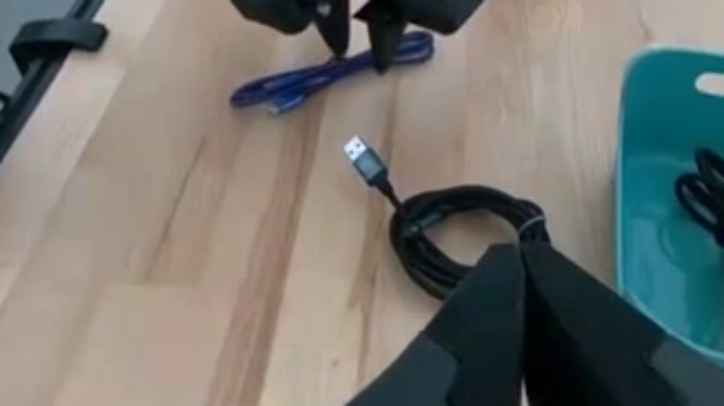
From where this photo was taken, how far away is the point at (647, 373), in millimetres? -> 64 mm
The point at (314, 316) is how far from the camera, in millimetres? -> 377 mm
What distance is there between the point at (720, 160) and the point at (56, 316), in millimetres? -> 369 mm
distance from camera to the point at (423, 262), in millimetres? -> 382 mm
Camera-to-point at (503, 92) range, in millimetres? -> 488 mm
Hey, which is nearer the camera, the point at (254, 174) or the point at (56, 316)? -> the point at (56, 316)
